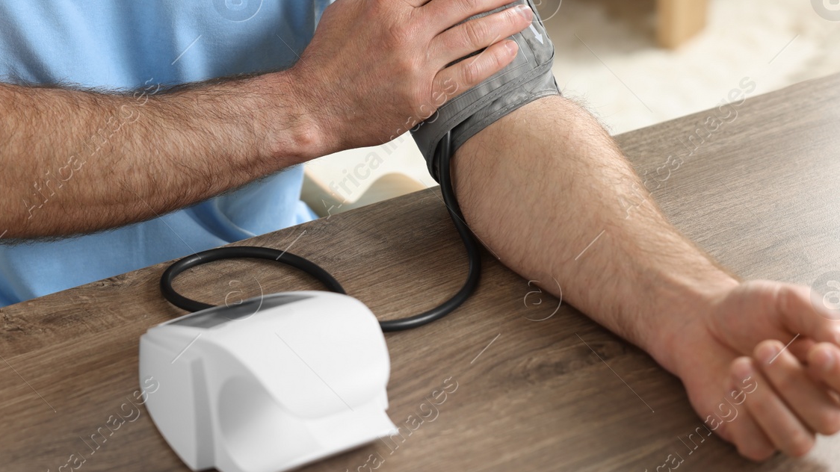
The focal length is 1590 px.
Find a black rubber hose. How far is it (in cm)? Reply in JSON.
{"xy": [329, 276], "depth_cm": 91.4}
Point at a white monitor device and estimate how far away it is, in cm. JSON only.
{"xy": [267, 382], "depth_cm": 76.9}
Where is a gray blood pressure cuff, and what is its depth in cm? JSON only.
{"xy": [507, 78], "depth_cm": 102.4}
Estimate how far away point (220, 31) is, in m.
1.112
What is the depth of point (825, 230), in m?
0.935
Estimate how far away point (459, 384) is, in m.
0.838
